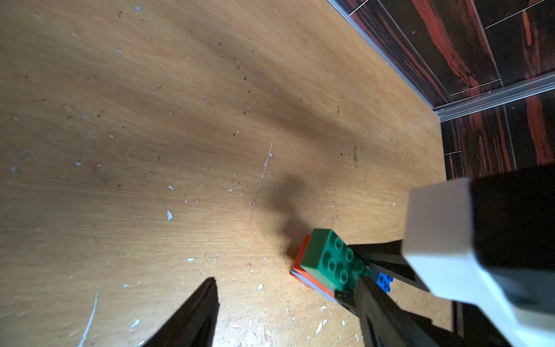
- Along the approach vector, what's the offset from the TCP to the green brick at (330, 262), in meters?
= 0.045
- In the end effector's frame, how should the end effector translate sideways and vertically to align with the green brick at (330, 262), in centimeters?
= right: 3.7; down: 3.7
